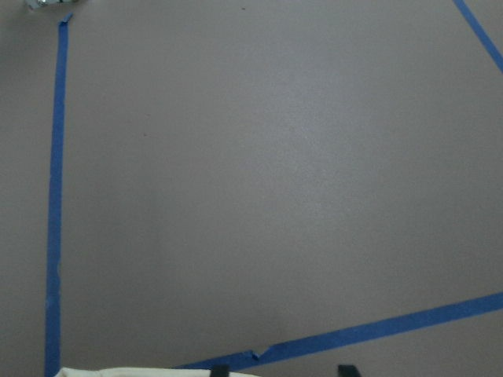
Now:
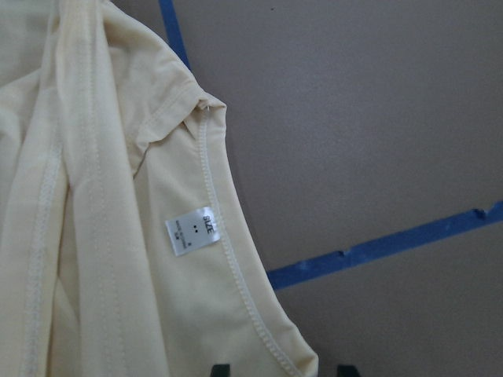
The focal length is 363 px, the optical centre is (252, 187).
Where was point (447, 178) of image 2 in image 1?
[239, 317]
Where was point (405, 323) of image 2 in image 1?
out of view
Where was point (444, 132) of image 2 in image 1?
[250, 272]
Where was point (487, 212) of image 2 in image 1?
[262, 353]
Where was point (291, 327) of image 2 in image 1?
out of view
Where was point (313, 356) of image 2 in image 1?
out of view
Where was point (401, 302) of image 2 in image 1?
out of view
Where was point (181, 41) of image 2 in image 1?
[63, 157]
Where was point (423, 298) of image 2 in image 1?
out of view
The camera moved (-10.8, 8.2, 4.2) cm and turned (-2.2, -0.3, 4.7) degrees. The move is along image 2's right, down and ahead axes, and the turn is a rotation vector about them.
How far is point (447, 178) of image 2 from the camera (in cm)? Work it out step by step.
Match in image 1: (239, 317)
Lens distortion: small
Without the rotation = (239, 317) rotated by (2.2, 0.3, -4.7) degrees = (251, 302)
Shift in x = 251 - 447 = -196 px
Pixels from centre = 251 - 252 = -1 px
Depth = (focal length · move right - pixels from centre · move ahead) / shift = (363 · (-10.8) - (-1) · 4.2) / (-196) = (-3920.4 - (-4.2)) / (-196) = -3916.2 / (-196) = 20.0 cm
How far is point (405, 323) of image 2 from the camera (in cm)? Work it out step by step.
Match in image 1: out of view, so can't triangulate
Depth by eye ≈ 17.0 cm
